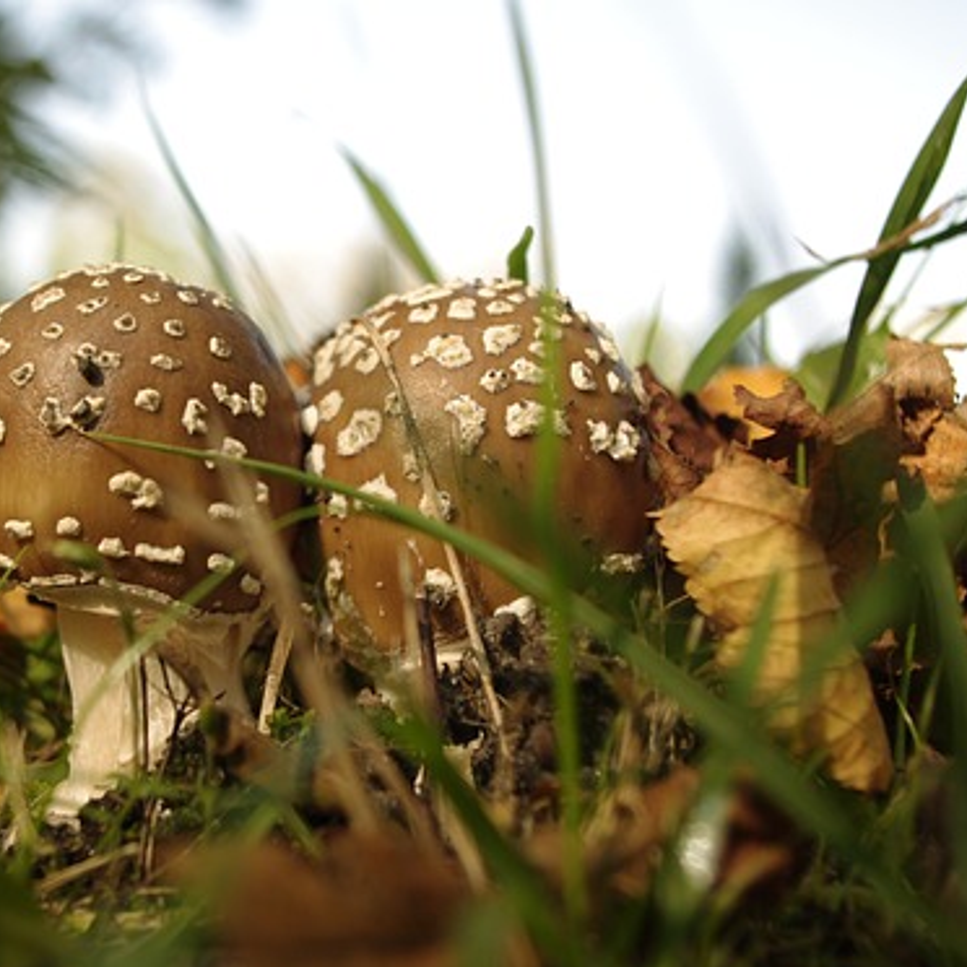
the pair of mushrooms depth (from camera) (centimeters): 33.6
more distant: the spotted mushroom cap at (469, 443) or point (375, 895): spotted mushroom cap at (469, 443)
point (27, 549) vs point (352, 916) depth delta (centimeters): 11.5
point-to-point distance the mushroom at (118, 489)–the spotted mushroom cap at (469, 443) (centimeters): 6.3
the mushroom at (118, 489) camera depth (centimeters): 32.9
estimated depth of point (438, 391) (centimeters): 33.3
measured distance the pair of mushrooms at (237, 401) to point (438, 391) (centimeters): 3.7
Euclidean point (375, 895)–point (27, 549) (centimeters): 13.2
